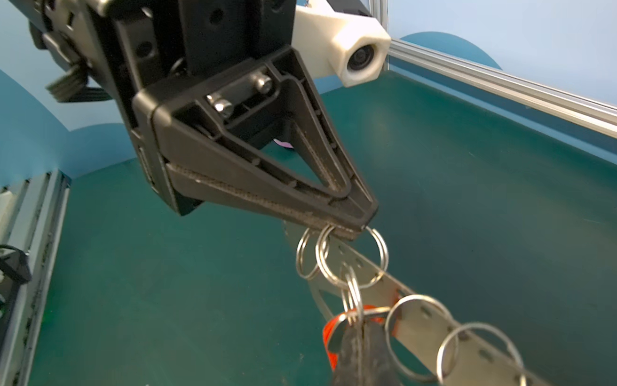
Quick one: depth of the point at [535, 34]?
(A) 0.24 m
(B) 0.45 m
(B)

Quick one: depth of the point at [559, 110]?
(A) 0.41 m
(B) 0.85 m
(A)

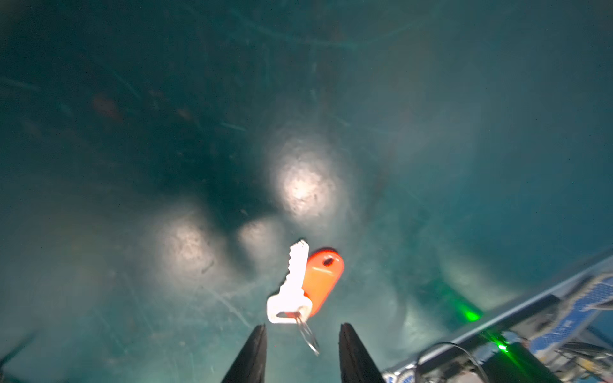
Quick one: depth of the point at [549, 125]?
(A) 0.07 m
(B) 0.12 m
(B)

Quick one: depth of the point at [471, 54]?
(A) 0.08 m
(B) 0.12 m
(A)

